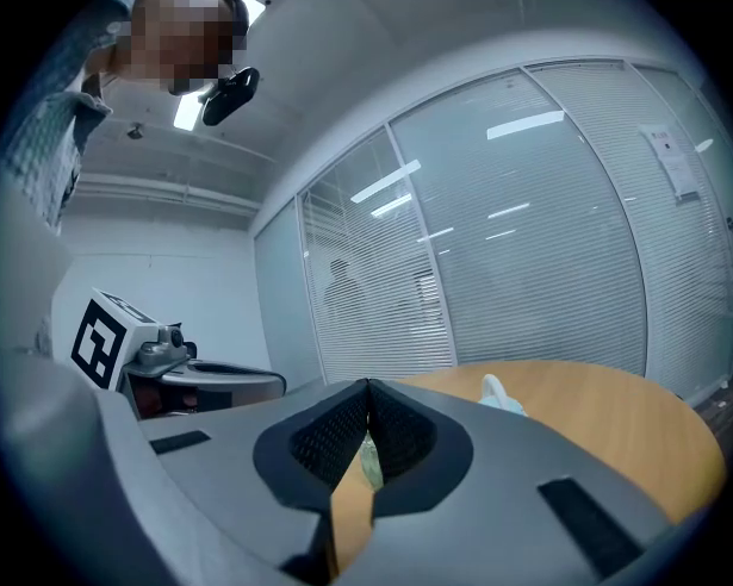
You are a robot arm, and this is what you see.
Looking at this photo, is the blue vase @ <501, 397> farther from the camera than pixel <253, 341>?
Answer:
No.
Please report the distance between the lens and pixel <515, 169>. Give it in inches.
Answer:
Around 24.9 inches.
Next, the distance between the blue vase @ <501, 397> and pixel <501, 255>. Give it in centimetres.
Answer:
Roughly 80.5 centimetres in a straight line.
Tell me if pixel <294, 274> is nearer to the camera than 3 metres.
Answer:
Yes.
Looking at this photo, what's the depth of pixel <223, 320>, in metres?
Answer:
1.834 metres, roughly.
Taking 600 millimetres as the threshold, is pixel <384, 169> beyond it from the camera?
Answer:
Yes.
